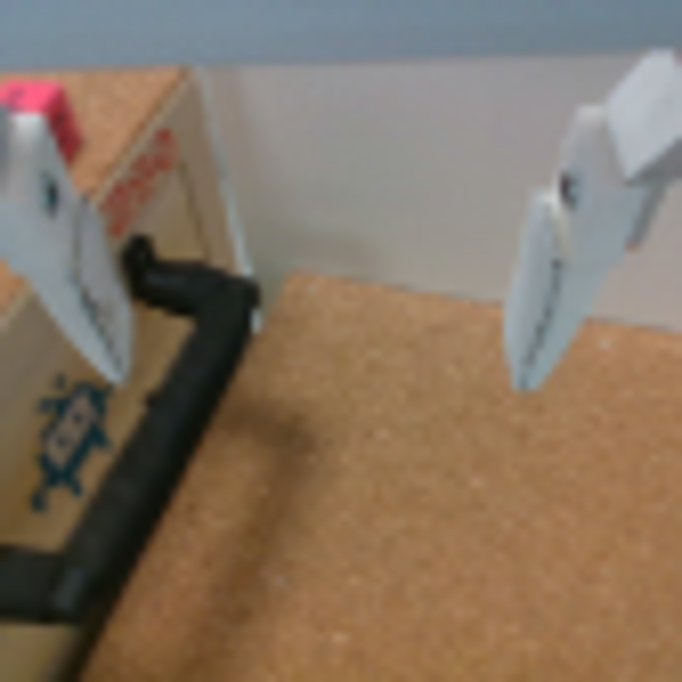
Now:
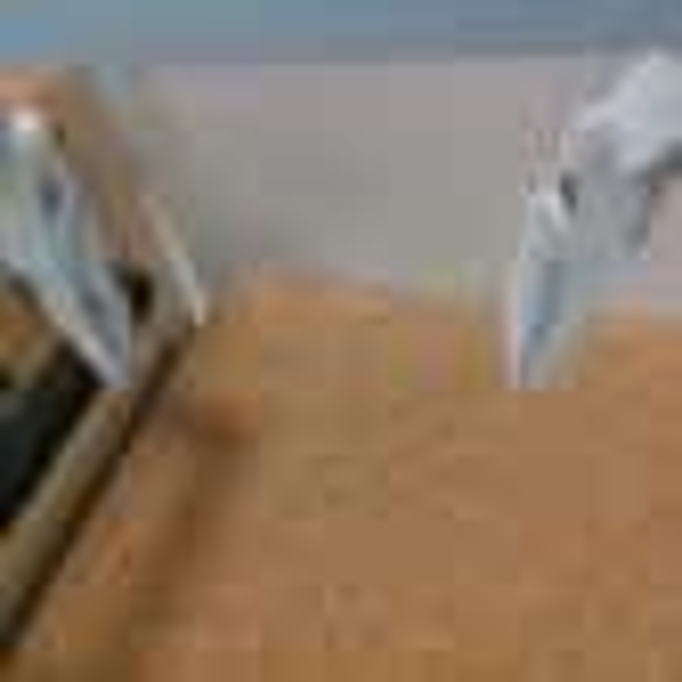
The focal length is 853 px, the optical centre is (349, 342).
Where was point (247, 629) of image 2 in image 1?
[333, 628]
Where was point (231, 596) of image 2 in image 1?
[315, 596]
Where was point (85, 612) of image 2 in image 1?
[170, 607]
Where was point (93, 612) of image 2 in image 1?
[178, 607]
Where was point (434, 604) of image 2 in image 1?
[513, 610]
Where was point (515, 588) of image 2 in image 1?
[590, 597]
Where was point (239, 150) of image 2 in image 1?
[319, 156]
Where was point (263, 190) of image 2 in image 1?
[336, 197]
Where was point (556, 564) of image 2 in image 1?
[627, 575]
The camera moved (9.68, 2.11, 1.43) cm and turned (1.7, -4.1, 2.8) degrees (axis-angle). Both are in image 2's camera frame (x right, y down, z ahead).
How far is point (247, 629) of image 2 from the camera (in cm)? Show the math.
Match in image 1: (333, 628)
Lens distortion: small
Corrected for the turn = (333, 628) rotated by (-1.7, 4.1, -2.8) degrees = (409, 656)
Disparity in x = 409 − 247 = 162 px
Pixels from centre = 409 − 349 = 60 px
Depth = (focal length × move right − pixels from centre × move ahead) ÷ disparity = (853 × 9.68 − 60 × 1.43) ÷ 162 = (8257.04 − 85.8) ÷ 162 = 8171.24 ÷ 162 = 50.4 cm
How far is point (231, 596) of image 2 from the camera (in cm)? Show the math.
Match in image 1: (315, 596)
Lens distortion: small
Corrected for the turn = (315, 596) rotated by (-1.7, 4.1, -2.8) degrees = (389, 624)
Disparity in x = 389 − 231 = 158 px
Pixels from centre = 389 − 349 = 40 px
Depth = (focal length × move right − pixels from centre × move ahead) ÷ disparity = (853 × 9.68 − 40 × 1.43) ÷ 158 = (8257.04 − 57.2) ÷ 158 = 8199.84 ÷ 158 = 51.9 cm
